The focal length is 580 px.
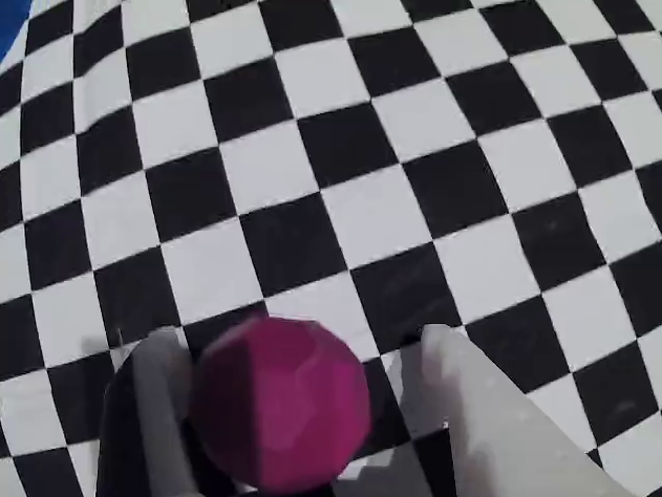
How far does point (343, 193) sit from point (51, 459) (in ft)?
0.327

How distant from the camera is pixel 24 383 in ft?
0.396

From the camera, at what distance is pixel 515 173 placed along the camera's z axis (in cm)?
13.4

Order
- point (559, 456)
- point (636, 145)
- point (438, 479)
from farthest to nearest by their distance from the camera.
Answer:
point (636, 145), point (438, 479), point (559, 456)

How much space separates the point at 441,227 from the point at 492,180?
0.058ft

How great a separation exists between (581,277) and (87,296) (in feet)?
0.390

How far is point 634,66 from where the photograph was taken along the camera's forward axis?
0.468 ft

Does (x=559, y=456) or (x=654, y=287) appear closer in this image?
(x=559, y=456)

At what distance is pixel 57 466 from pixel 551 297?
12.7cm

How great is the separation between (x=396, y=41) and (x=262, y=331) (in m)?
0.089

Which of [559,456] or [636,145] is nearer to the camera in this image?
[559,456]

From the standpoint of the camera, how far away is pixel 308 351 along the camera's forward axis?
9.5 cm

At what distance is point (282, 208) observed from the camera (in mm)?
133

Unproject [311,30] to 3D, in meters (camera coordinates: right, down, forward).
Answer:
(-0.006, -0.059, 0.147)

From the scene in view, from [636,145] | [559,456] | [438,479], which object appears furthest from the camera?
[636,145]

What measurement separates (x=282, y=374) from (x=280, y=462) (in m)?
0.015

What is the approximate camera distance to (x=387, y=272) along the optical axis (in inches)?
5.04

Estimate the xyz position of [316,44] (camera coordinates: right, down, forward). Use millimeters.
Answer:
(-5, -54, 145)

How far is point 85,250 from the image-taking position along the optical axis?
0.131 metres

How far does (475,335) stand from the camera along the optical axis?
12.4 cm

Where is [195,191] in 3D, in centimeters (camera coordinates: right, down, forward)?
(-3.3, -1.4, 13.4)

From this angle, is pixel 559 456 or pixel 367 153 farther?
pixel 367 153

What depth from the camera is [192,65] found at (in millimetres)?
144
